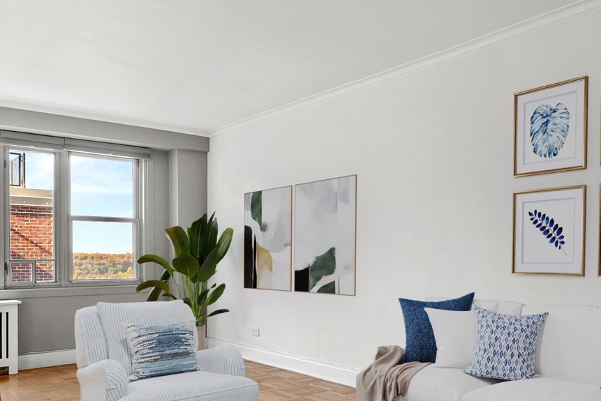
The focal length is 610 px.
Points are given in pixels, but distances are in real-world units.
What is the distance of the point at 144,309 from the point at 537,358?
2.31 meters

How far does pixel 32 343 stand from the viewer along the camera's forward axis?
6254 millimetres

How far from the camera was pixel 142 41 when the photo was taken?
14.5 ft

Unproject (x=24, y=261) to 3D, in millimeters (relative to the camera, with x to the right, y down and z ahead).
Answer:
(-2821, 653, 6422)

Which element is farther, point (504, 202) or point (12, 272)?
point (12, 272)

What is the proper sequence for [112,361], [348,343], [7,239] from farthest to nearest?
[7,239] → [348,343] → [112,361]

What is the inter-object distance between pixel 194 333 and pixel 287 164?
2725mm

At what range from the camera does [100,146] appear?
6960 millimetres

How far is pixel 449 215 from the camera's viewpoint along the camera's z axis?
4407 mm

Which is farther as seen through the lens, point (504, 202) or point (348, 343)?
point (348, 343)

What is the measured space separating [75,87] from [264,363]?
3.16 m

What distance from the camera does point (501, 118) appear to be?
4.10 meters

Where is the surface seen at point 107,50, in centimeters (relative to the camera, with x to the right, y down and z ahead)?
(-137, -106, 460)

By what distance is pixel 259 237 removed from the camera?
20.8 feet

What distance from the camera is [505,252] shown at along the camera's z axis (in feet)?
13.1

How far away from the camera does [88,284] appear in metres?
6.71

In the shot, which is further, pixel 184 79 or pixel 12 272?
pixel 12 272

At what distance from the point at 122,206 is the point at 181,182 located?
2.38 feet

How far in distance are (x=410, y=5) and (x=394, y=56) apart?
92cm

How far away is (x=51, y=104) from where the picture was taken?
618 centimetres

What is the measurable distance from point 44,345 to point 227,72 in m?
3.48

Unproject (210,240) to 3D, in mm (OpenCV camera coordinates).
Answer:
(-922, 440, 6413)

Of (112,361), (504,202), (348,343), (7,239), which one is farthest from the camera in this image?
(7,239)
